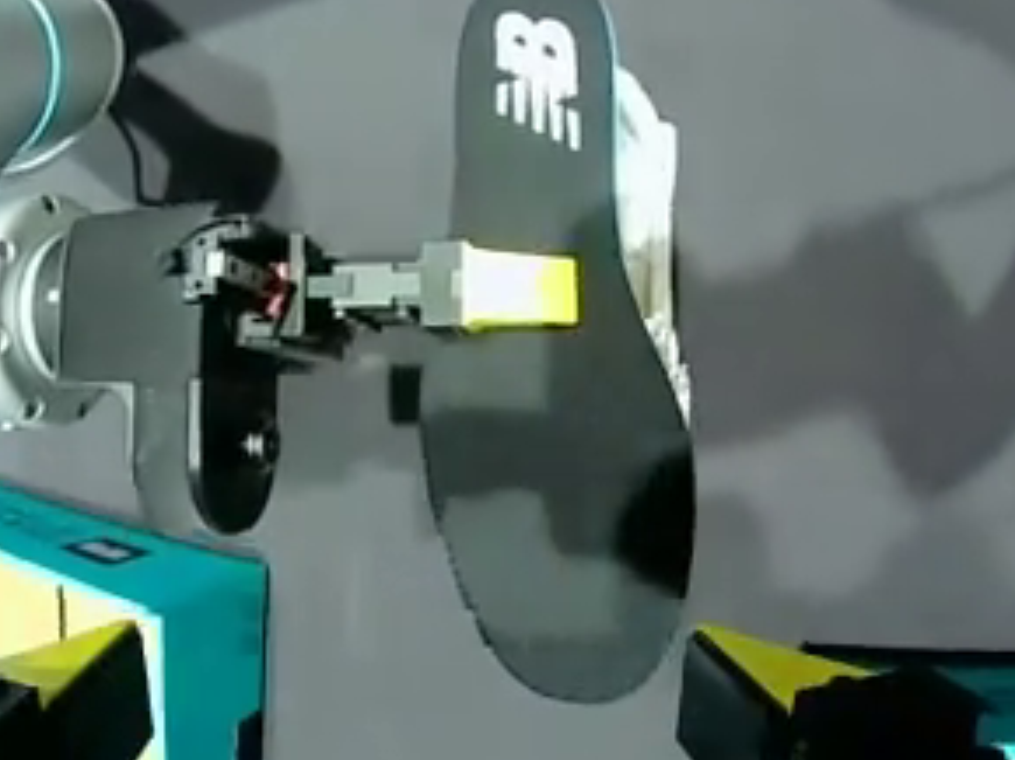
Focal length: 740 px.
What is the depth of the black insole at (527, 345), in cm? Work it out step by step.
Physical size: about 7.2 cm
Edge pixels: (429, 364), (642, 323)
Apparent size = sqrt((642 - 429)^2 + (364 - 323)^2) = 217 px
Distance = focal length * physical size / apparent size = 740 * 7.2 / 217 = 24.6 cm
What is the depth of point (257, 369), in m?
0.257
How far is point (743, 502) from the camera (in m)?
0.455
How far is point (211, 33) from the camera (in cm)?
57.5
